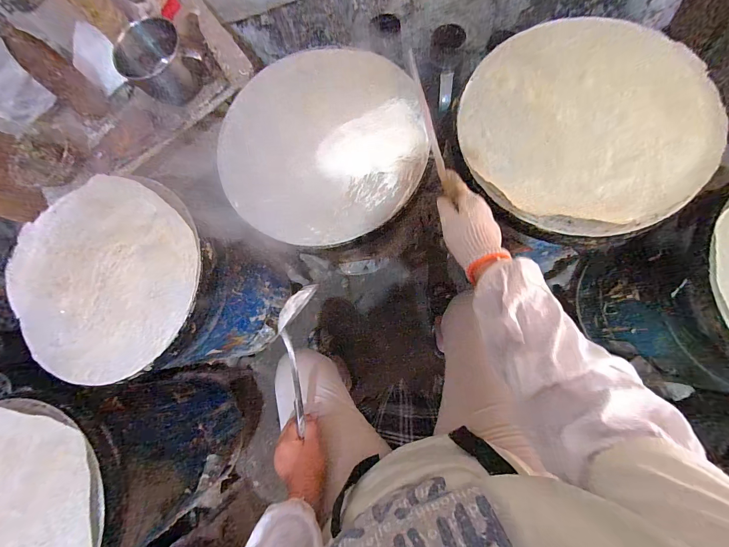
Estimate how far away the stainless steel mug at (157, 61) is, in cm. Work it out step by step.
Opposite edges: (126, 28), (195, 97)
True span ≈ 20.7 cm
Span in the image = √((195 - 126)² + (97 - 28)²) = 98 px
Focal length ≈ 320 px
Depth = focal length × true span / span in the image = 320 × 20.7 / 98 = 67.6 cm
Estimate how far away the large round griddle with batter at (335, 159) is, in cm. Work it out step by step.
Opposite edges: (217, 147), (429, 147)
True span ≈ 37.7 cm
Span in the image = 429 - 217 = 212 px
Depth = focal length × true span / span in the image = 320 × 37.7 / 212 = 56.9 cm
